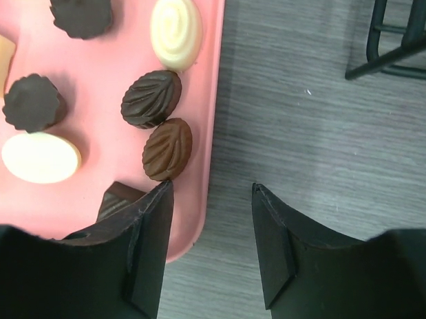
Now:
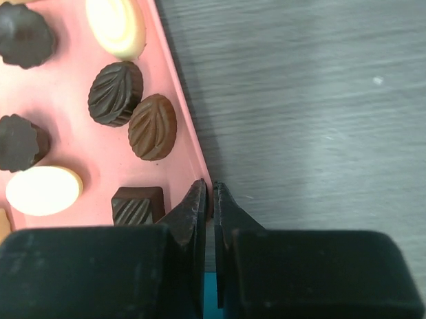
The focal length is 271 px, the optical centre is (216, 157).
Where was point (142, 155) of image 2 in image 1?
moved
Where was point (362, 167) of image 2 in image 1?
out of view
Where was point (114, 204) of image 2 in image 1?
moved
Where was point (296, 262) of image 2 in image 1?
on the gripper
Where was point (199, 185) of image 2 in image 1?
on the gripper
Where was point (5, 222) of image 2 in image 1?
out of view
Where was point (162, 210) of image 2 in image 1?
out of view
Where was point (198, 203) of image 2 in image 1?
on the gripper
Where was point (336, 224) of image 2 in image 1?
out of view
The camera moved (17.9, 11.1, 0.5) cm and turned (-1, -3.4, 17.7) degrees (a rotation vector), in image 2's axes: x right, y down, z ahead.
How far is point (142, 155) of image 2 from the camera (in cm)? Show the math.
In image 1: it moved, so can't triangulate
Depth ≈ 13.9 cm
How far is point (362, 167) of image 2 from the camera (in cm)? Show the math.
In image 1: out of view, so can't triangulate
Depth ≈ 14.6 cm
